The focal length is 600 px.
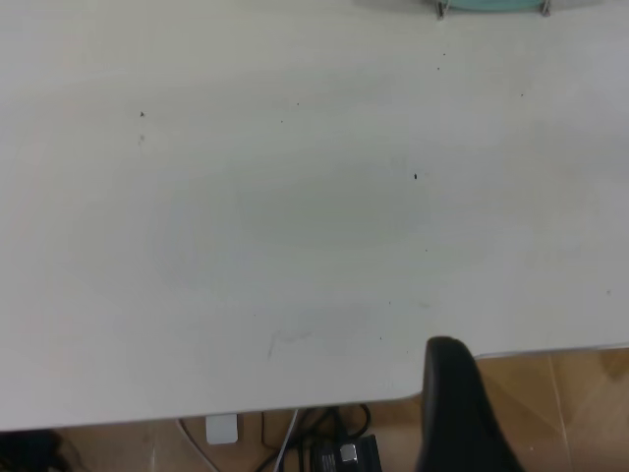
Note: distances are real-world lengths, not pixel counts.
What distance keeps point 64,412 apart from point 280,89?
28.2cm

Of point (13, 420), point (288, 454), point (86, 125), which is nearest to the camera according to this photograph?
point (13, 420)

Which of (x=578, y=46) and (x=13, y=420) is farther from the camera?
(x=578, y=46)

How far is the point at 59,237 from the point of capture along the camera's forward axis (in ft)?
1.462

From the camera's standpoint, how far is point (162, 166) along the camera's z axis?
46.0cm

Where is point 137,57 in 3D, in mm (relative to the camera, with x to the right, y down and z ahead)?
(-148, -150, 489)

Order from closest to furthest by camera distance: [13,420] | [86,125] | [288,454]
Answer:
[13,420] → [86,125] → [288,454]

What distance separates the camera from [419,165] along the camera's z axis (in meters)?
0.455

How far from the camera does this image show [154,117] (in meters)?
0.473

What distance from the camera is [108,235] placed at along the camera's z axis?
44.5 centimetres

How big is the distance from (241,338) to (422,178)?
0.178m

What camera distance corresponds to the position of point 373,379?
1.344ft

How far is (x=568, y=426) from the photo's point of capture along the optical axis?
3.817 feet

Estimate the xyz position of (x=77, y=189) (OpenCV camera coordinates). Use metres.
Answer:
(-0.184, -0.041, 0.457)

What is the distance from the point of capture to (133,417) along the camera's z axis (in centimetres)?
40.7

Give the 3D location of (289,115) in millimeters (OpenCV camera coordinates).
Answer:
(-25, -100, 470)

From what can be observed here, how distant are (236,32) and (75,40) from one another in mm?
131

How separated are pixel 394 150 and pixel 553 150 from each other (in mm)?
118

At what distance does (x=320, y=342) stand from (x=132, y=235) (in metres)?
0.160

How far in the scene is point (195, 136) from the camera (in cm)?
46.7

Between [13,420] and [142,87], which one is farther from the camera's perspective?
[142,87]

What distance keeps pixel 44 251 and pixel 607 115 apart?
0.432 metres
